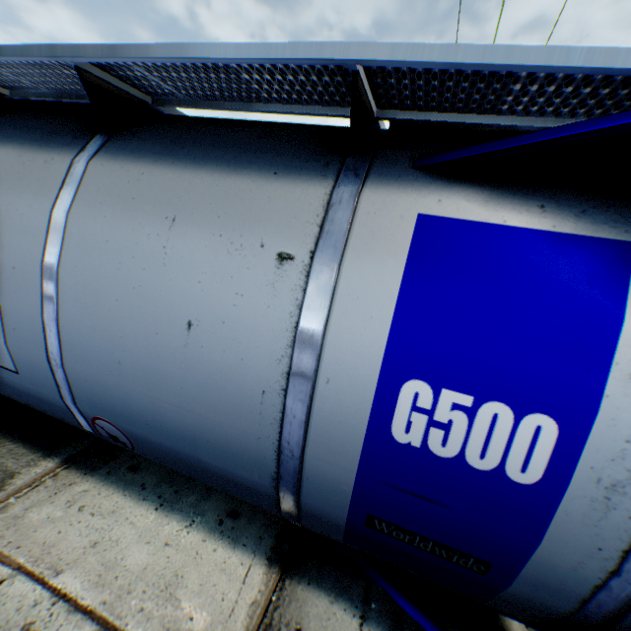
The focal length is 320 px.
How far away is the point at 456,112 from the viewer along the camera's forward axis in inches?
65.1

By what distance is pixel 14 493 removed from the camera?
2.40 metres

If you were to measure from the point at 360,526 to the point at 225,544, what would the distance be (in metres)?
1.23

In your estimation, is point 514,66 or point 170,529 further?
point 170,529

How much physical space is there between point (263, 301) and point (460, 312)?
84 centimetres

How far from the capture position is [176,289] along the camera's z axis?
160cm

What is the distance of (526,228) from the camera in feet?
4.01

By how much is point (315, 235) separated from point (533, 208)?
2.90ft

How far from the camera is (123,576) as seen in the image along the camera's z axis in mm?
1985

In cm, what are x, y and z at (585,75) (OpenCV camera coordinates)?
(100, -89, 117)

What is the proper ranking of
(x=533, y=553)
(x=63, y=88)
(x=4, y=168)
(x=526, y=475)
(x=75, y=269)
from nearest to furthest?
(x=526, y=475) → (x=533, y=553) → (x=75, y=269) → (x=4, y=168) → (x=63, y=88)

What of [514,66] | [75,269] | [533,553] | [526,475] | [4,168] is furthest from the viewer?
[4,168]

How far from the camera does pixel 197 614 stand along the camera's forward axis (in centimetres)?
186

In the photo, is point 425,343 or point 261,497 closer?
point 425,343

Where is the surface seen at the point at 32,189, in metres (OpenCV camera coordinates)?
(-1.72, -0.76, 1.92)

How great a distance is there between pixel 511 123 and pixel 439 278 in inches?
40.2

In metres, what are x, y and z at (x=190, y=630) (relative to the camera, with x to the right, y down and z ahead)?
(-0.70, 1.78, 1.78)

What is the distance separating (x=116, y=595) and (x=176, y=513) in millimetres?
592

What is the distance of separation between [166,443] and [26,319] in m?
1.19

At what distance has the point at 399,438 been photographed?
53.2 inches

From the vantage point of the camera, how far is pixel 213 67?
1591 millimetres

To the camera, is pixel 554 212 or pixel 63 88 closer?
pixel 554 212

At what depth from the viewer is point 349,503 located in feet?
5.15
